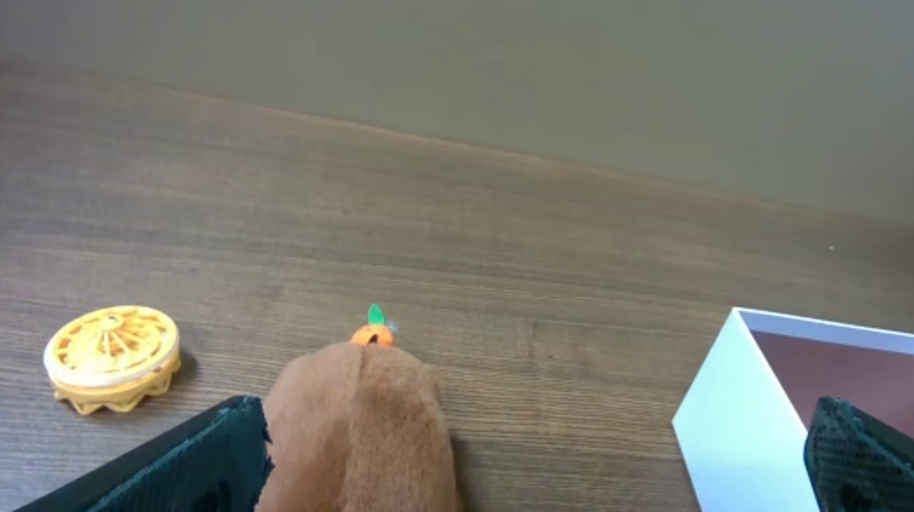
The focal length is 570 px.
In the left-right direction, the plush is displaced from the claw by 5.7 cm left.
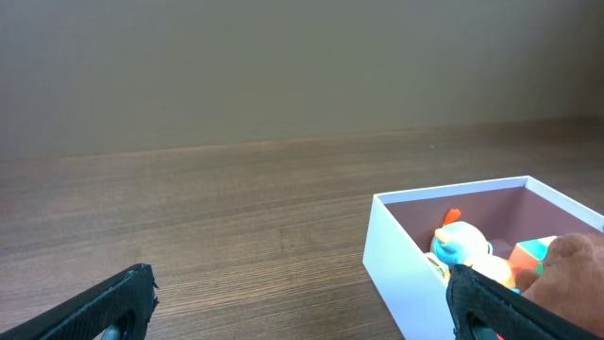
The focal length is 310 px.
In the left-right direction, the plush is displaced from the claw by 18.5 cm right.
